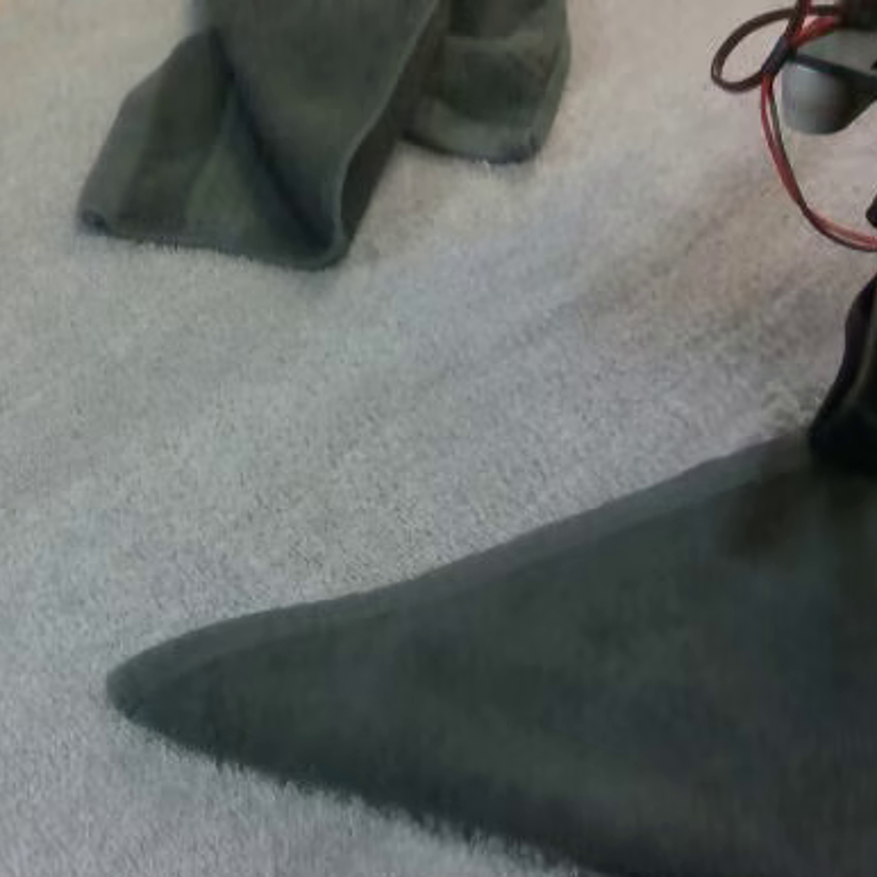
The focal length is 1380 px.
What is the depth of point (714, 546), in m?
0.448
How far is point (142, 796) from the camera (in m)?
0.405
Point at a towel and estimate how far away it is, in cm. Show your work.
Position in the image: (255, 142)
Opposite edges: (110, 134), (546, 134)
Apparent size = 546 - 110 = 436 px
Real size ≈ 17.5 cm
Distance from the camera = focal length × real size / apparent size = 1380 × 17.5 / 436 = 55.4 cm
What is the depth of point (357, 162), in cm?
52.8
